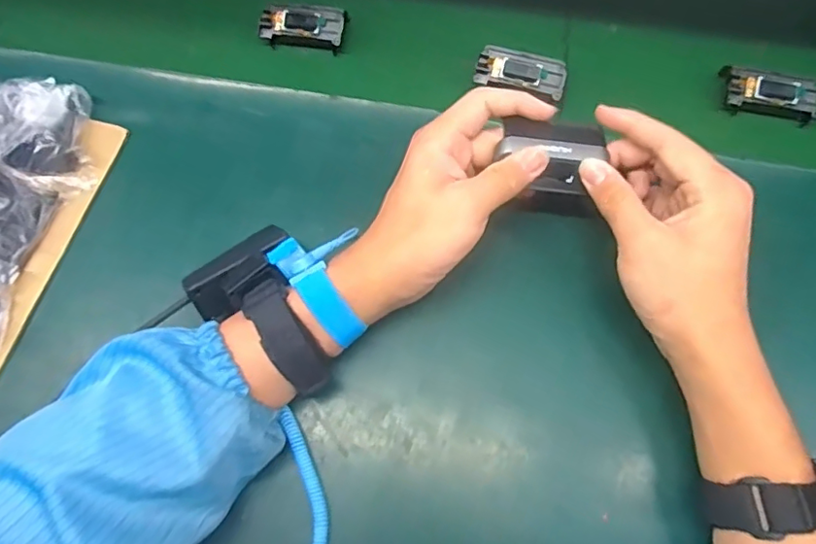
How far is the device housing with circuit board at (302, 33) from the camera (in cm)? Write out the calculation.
Edge pixels: (258, 22), (345, 31)
Physical span ~ 7.5 cm
Apparent span = sqrt((345 - 258)**2 + (31 - 22)**2) = 87 px
Focal length ~ 560 px
Depth = focal length * physical span / apparent span = 560 * 7.5 / 87 = 48.3 cm
